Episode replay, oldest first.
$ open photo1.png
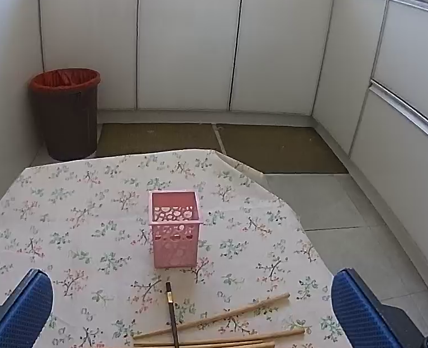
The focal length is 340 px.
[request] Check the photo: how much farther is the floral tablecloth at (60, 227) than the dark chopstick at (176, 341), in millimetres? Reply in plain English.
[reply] About 170 mm.
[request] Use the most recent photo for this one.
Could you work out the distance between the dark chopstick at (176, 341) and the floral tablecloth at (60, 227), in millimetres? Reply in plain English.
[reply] It's about 313 mm.
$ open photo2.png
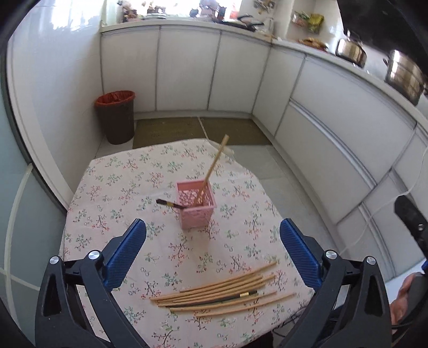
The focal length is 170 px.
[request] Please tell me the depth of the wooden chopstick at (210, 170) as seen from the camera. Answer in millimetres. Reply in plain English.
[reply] Looks like 363 mm.
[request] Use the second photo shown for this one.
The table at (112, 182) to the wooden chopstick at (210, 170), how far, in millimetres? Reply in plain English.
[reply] It comes to 314 mm.
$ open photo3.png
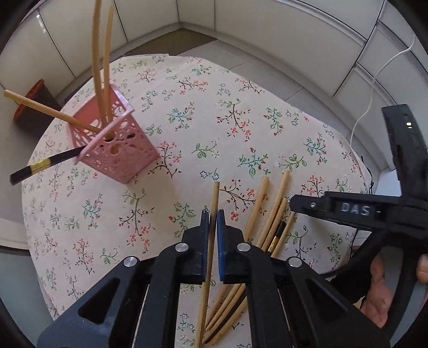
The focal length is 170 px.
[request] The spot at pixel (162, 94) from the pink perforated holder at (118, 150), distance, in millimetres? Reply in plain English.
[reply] My estimate is 162 mm.
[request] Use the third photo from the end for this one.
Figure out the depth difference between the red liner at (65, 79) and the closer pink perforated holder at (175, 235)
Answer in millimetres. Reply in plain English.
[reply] Roughly 752 mm farther from the camera.
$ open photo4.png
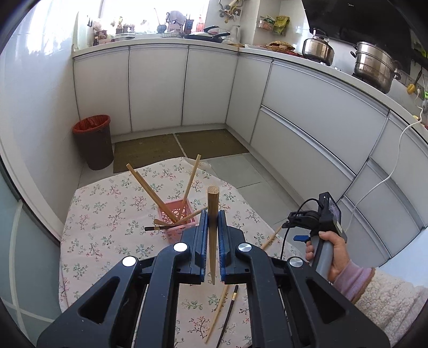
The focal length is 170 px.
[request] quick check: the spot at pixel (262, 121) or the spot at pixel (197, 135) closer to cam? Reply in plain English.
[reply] The spot at pixel (262, 121) sits closer.
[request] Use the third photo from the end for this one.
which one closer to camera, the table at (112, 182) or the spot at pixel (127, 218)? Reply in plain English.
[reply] I'd say the spot at pixel (127, 218).
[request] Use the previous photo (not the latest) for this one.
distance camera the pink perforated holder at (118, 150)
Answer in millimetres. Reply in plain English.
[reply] Looks like 151 mm.
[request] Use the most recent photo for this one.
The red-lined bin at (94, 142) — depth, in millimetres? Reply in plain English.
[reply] It's roughly 766 mm from the lens.
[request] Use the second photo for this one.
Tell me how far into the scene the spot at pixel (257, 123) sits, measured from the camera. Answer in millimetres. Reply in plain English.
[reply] Close to 1372 mm.
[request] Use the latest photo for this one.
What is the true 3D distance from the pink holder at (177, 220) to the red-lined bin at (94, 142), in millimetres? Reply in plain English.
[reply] Roughly 793 mm in a straight line.
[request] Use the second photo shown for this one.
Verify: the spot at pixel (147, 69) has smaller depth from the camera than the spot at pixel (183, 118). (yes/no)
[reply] Yes.
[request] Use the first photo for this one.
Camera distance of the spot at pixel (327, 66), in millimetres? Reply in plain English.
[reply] Depth: 1415 mm.
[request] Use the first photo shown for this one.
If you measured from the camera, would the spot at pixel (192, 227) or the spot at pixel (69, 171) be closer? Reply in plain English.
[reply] The spot at pixel (192, 227), I think.
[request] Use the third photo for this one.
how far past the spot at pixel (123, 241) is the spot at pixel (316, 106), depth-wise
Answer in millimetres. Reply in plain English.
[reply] 411 mm farther.
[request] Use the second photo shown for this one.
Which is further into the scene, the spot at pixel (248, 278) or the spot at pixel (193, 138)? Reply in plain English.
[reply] I'd go with the spot at pixel (193, 138).
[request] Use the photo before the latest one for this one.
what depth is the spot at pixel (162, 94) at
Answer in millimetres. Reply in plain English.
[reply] It's 262 mm away.
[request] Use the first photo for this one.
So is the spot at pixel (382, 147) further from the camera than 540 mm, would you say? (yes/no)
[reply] Yes.
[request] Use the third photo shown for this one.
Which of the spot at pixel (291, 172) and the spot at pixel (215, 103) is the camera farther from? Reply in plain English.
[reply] I think the spot at pixel (215, 103).
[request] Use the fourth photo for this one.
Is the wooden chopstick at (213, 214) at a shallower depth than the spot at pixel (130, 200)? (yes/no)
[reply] Yes.
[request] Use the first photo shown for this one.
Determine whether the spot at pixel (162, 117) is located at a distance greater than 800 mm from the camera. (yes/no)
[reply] Yes.
